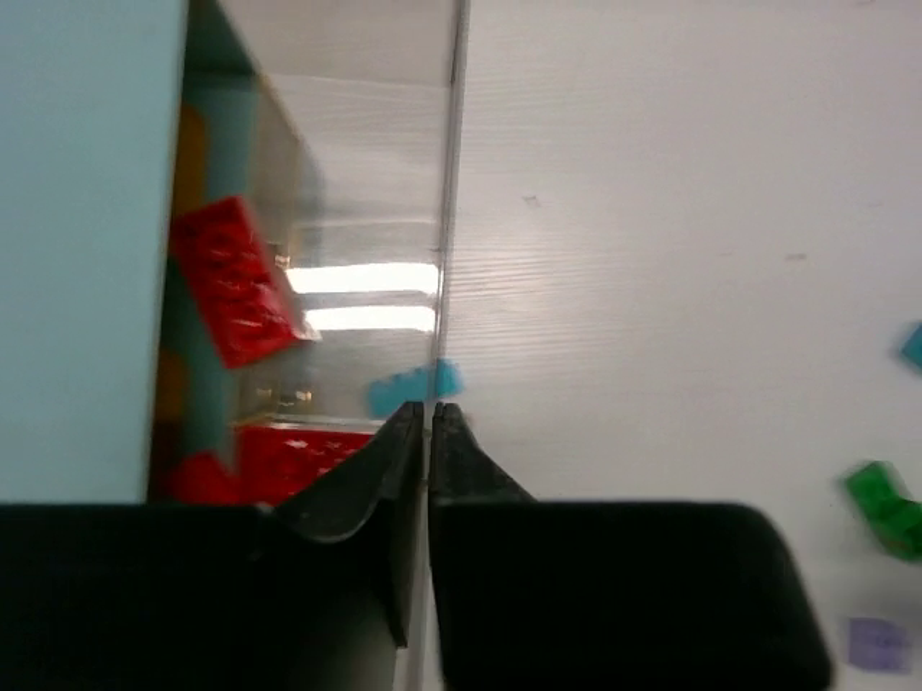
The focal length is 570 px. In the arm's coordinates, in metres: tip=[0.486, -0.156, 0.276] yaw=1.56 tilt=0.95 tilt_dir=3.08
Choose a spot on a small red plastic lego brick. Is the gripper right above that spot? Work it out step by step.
Small red plastic lego brick: at (245, 298)
Going straight down, the gripper lands at: (422, 397)
Gap right in the picture ~ -0.076 m
Gap up in the picture ~ 0.044 m
Picture right, in the arm's axes = (cos(yaw), sin(yaw)) = (cos(1.56), sin(1.56)) = (0.011, 1.000)
Picture up, in the arm's axes = (-sin(yaw), cos(yaw)) = (-1.000, 0.011)
Move = gap right * picture right + gap up * picture up = -0.076 * (0.011, 1.000) + 0.044 * (-1.000, 0.011) = (-0.045, -0.076) m
Target = tip + move = (0.486, -0.156) + (-0.045, -0.076) = (0.441, -0.232) m
Length of the move = sqrt((-0.045)**2 + (-0.076)**2) = 0.088 m
Lined up (within 0.02 m)? 0.088 >= 0.02, so no
